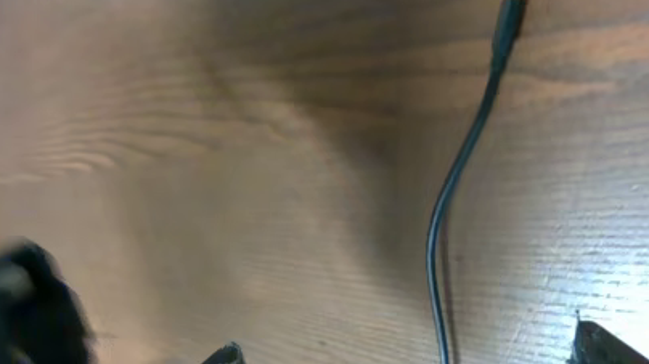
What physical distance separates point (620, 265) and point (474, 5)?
12.6 cm

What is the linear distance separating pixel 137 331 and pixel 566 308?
461 mm

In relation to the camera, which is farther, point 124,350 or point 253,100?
point 124,350

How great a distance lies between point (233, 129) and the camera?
37.4 centimetres

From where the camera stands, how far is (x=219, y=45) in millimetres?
372

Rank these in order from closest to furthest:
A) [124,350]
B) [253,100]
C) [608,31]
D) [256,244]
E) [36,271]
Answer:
[608,31] < [36,271] < [253,100] < [256,244] < [124,350]

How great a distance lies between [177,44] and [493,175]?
28.1 cm

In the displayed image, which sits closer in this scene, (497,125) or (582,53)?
(582,53)

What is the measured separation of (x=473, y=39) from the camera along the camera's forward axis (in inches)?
8.93

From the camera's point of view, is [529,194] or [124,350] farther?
[124,350]

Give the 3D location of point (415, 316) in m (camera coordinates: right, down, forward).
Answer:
(0.049, 0.073, 0.276)

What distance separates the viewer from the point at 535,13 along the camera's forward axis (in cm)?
20.4

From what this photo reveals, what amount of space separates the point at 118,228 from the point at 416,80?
1.305 feet

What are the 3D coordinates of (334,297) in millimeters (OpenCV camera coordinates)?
(7, 71, 322)

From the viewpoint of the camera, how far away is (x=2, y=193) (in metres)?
0.840

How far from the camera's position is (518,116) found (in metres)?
0.216

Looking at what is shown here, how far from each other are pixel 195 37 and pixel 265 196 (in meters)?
0.131

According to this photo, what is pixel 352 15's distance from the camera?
0.912 ft

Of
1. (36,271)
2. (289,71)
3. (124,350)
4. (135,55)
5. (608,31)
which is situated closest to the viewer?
(608,31)

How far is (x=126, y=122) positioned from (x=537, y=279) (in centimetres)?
40.2

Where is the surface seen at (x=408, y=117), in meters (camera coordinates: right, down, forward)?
(0.043, -0.032, 0.259)

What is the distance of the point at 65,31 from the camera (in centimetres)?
56.9

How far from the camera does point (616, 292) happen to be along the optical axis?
19.5cm
